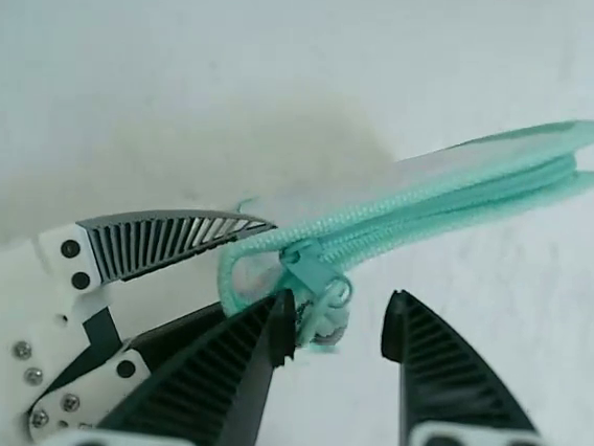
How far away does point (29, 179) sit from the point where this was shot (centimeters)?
The camera is 35.6 cm from point (29, 179).
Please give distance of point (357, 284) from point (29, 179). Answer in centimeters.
The distance is about 25.0 cm.
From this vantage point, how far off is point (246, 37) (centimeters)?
Somewhere near 38.1 cm.
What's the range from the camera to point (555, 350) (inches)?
Somewhere near 12.4 in.
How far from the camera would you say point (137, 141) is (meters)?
0.361 m, roughly.
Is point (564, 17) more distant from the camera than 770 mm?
No
